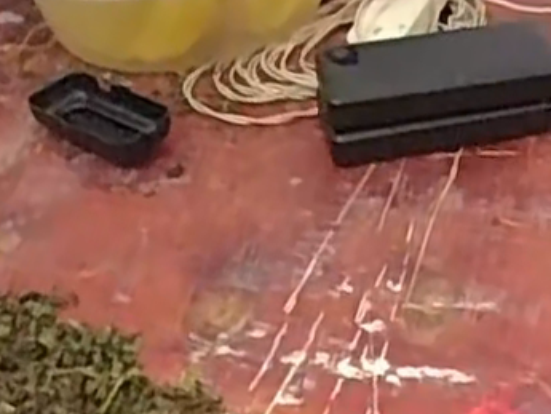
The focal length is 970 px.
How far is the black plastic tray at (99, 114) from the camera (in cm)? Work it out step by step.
Edges: (36, 90), (159, 150)
Real size ≈ 9.9 cm
Size in the image = √((159 − 36)² + (150 − 90)²) = 137 px
Depth = focal length × real size ÷ size in the image = 970 × 9.9 ÷ 137 = 70.1 cm
